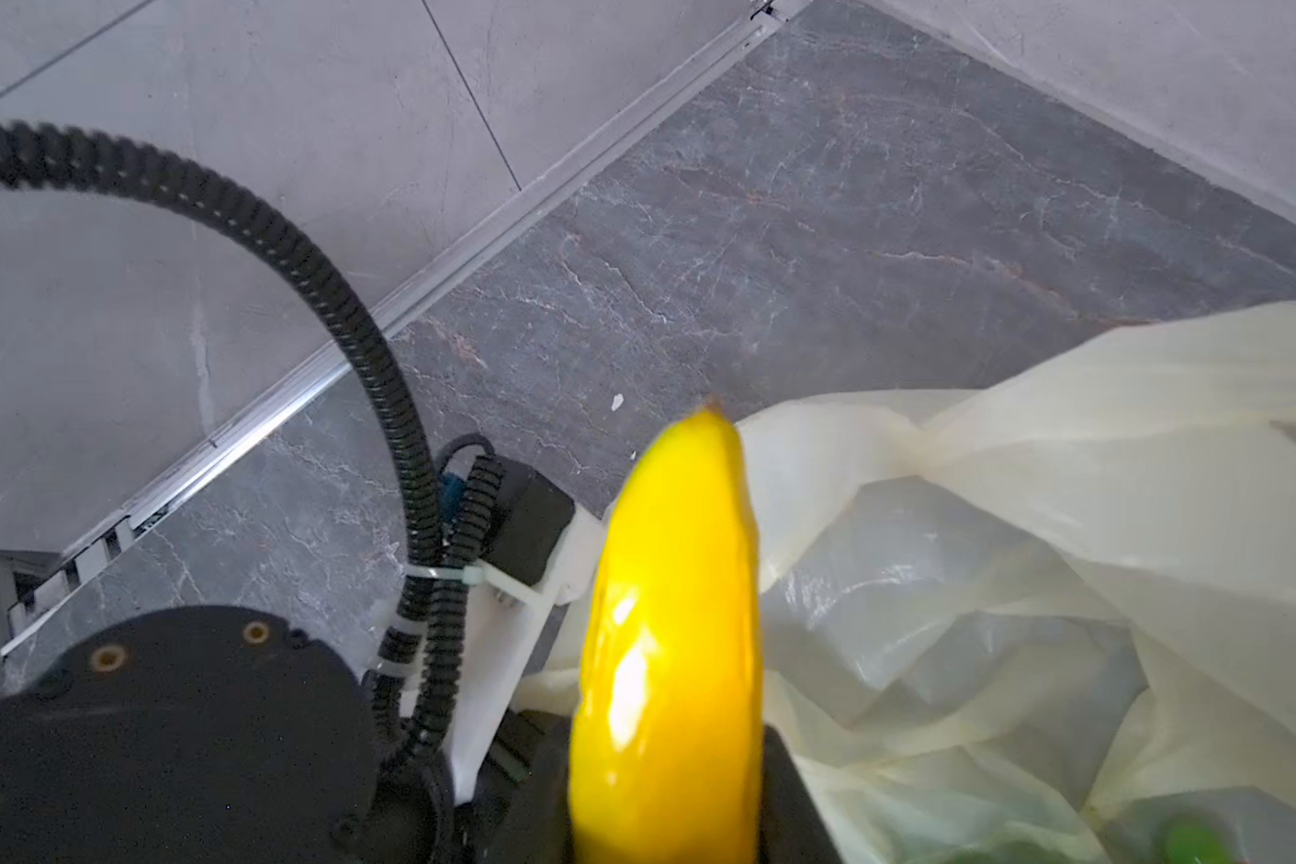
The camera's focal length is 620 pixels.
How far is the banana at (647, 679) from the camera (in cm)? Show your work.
True size ≈ 2.1 cm
Endpoints: (580, 679), (761, 679)
Apparent size = 761 − 580 = 181 px
Distance = focal length × true size ÷ apparent size = 620 × 2.1 ÷ 181 = 7.2 cm
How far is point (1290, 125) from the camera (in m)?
0.317
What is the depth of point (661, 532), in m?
0.074
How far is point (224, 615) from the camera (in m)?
0.120
